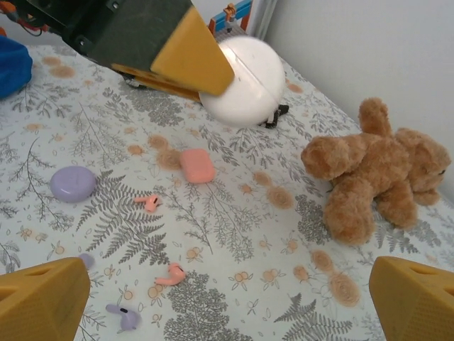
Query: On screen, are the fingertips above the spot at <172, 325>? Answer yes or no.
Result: Yes.
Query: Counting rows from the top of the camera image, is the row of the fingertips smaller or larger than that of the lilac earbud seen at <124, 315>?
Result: The row number is smaller for the fingertips.
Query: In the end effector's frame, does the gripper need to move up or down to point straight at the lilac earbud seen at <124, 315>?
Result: For pointing at the lilac earbud seen at <124, 315>, the required vertical shift in the end effector's frame is down.
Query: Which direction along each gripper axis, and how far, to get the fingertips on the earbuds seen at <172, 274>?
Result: The hand-frame displacement from the fingertips to the earbuds seen at <172, 274> is 0.059 metres left, 0.160 metres down and 0.149 metres forward.
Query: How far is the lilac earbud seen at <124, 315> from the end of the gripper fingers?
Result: 0.217 metres, roughly.
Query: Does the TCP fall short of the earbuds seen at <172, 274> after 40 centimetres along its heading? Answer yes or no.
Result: No.
